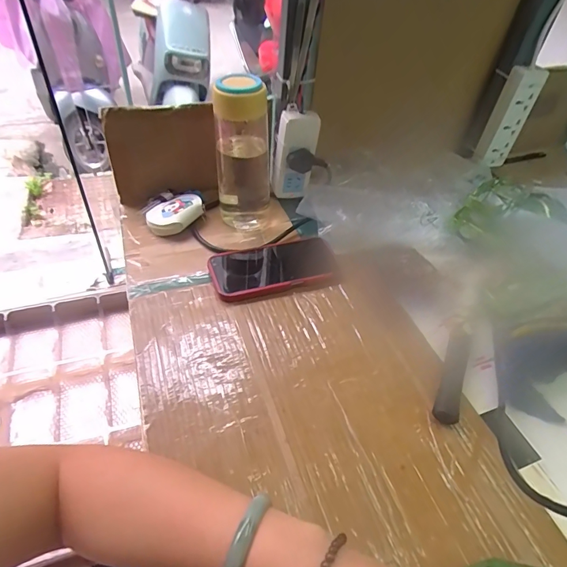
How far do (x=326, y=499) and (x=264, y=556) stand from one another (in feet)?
0.351

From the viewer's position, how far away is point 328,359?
17.37 inches

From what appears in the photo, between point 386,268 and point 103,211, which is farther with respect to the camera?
point 103,211

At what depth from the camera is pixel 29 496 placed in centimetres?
27.8

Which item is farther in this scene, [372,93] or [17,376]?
[17,376]

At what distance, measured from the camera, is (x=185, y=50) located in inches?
91.38

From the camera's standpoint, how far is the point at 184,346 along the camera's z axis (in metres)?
0.435

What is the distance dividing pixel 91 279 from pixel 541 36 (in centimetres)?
153.6

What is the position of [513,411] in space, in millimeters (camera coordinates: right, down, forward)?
(231, 129, 406)

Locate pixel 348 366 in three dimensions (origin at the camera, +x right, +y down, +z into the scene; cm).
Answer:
(7.0, 9.0, 43.8)

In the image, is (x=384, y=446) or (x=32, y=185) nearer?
(x=384, y=446)

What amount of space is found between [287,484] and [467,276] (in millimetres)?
368

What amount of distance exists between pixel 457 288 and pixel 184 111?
0.442 meters

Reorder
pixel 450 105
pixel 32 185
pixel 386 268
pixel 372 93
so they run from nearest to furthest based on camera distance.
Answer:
pixel 386 268 → pixel 372 93 → pixel 450 105 → pixel 32 185

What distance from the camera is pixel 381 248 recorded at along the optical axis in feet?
1.874

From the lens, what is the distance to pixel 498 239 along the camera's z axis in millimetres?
582

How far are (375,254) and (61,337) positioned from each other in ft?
2.000

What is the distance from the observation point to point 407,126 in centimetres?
68.2

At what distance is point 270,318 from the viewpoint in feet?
1.538

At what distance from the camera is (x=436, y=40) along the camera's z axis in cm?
60.3

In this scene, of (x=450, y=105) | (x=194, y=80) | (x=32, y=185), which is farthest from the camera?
(x=194, y=80)

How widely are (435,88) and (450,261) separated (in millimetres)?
301

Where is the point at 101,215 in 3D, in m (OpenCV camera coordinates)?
(-0.909, -0.337, 2.010)
